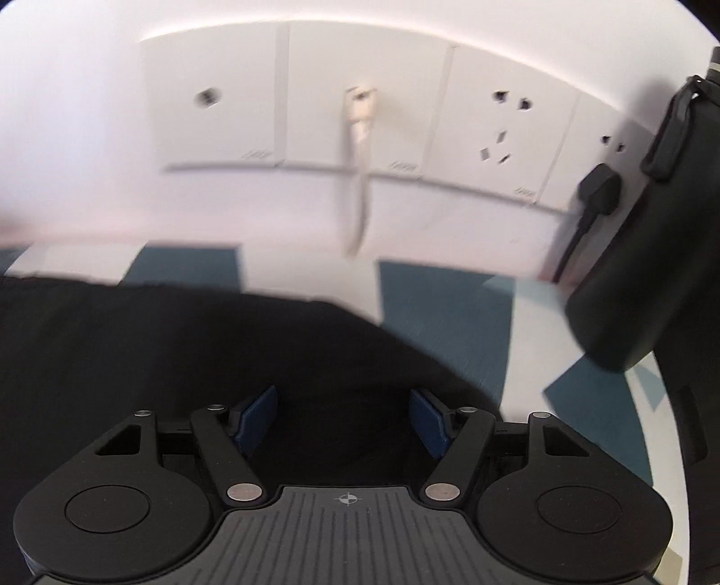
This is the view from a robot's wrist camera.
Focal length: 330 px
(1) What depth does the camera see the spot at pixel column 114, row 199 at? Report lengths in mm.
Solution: about 200 mm
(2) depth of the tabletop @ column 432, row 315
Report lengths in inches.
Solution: about 7.0 in
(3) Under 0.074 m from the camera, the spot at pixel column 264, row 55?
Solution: no
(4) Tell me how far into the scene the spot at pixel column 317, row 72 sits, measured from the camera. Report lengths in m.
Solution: about 0.145 m
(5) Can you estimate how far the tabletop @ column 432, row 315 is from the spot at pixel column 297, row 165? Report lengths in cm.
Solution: about 12.1 cm
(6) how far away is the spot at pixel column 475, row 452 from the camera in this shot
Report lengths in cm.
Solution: about 7.0 cm
